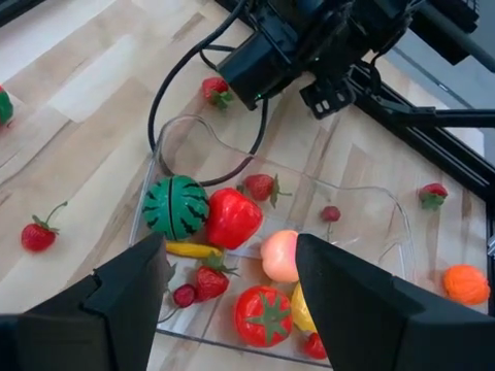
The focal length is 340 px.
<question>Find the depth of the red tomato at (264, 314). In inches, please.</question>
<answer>Close to 11 inches.</answer>
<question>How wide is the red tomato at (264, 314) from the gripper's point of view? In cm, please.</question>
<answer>It measures about 5 centimetres.</answer>
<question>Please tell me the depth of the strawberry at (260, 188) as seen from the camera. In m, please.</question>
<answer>I'd say 0.38 metres.</answer>
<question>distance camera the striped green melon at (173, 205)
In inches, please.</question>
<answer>I'd say 11 inches.</answer>
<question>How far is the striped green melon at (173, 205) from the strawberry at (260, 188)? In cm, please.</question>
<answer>Approximately 13 centimetres.</answer>
